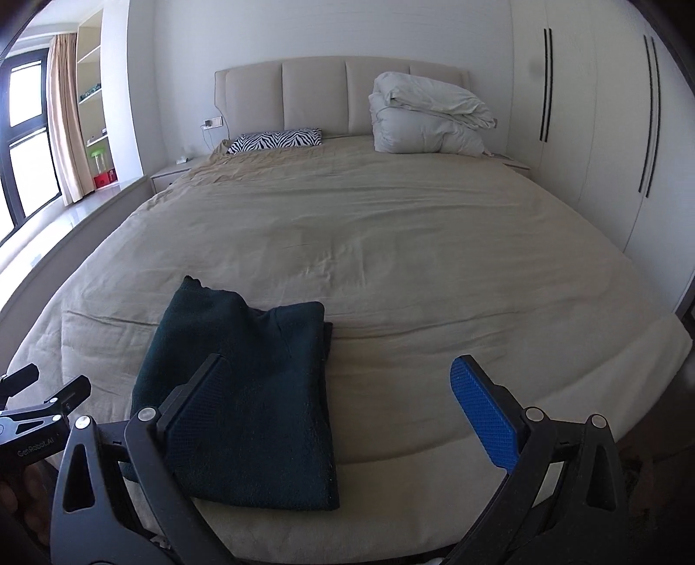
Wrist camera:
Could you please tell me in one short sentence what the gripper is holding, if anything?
The gripper isn't holding anything.

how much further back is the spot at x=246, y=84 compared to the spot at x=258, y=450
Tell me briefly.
About 1.293 metres.

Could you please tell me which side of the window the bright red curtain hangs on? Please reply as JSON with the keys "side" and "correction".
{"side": "right", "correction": "The curtain is beige, not bright red."}

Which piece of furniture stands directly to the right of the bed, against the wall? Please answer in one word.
Wardrobe

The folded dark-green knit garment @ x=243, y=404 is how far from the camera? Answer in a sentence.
I'd say 0.241 metres.

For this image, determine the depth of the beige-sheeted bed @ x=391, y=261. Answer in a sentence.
That's 0.511 metres.

